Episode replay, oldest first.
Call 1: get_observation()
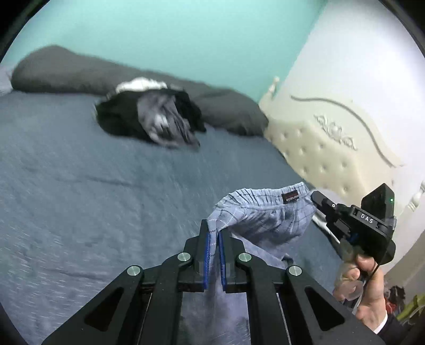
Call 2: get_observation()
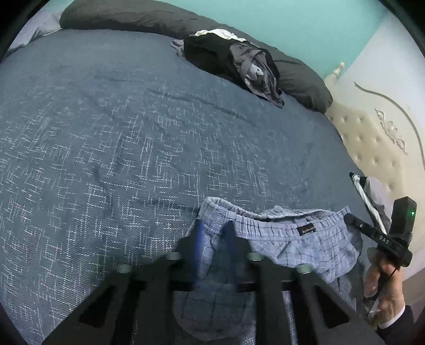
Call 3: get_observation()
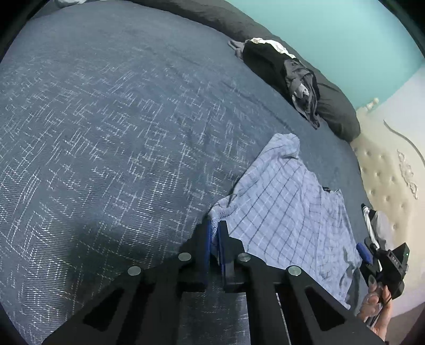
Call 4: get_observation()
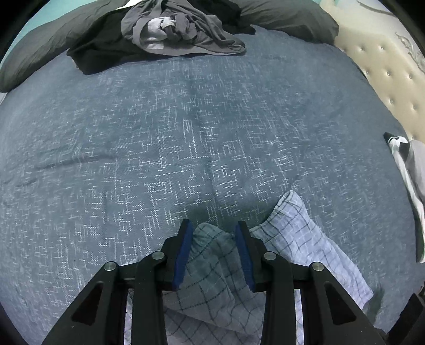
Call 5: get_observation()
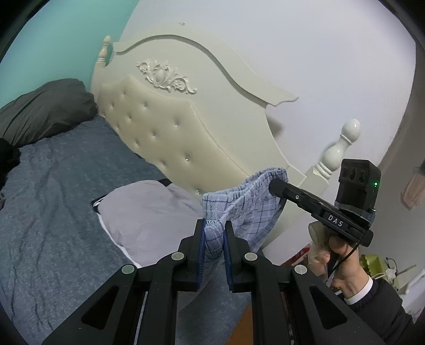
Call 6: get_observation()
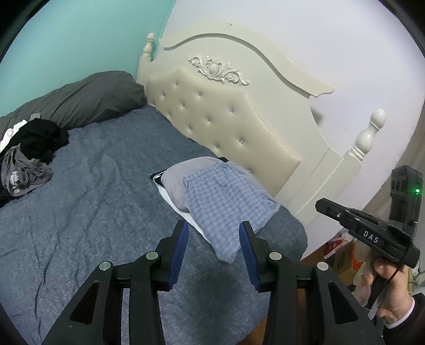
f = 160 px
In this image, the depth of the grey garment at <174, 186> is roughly 484 mm.
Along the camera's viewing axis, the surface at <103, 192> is 481 mm out.
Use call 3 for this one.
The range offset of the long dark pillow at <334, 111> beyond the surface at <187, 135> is 604 mm.
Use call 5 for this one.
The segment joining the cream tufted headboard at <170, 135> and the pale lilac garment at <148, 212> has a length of 329 mm.
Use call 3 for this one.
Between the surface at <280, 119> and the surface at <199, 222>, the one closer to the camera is the surface at <199, 222>.
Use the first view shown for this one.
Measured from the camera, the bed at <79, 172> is 264 mm away.
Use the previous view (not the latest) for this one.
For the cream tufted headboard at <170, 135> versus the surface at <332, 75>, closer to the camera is the surface at <332, 75>.
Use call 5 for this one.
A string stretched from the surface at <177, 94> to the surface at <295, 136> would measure 448 mm.
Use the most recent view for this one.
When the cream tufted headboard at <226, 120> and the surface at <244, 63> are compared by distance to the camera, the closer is the surface at <244, 63>.
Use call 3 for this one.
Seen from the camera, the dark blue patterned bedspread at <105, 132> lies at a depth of 105 mm.
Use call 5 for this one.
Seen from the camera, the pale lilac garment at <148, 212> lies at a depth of 402 mm.
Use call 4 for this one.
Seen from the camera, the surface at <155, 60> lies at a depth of 234 mm.
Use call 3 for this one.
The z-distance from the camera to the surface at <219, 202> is 141 mm.
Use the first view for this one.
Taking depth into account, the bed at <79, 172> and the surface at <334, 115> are 1249 mm apart.
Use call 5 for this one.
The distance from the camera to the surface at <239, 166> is 542 mm.
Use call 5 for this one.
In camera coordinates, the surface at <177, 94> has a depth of 537 mm.
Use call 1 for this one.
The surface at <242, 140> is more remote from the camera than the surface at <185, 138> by 425 mm.
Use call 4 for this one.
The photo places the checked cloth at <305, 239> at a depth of 136 mm.
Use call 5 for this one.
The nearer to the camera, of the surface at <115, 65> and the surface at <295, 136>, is the surface at <295, 136>.
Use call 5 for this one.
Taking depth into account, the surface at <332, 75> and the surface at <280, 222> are 550 mm apart.
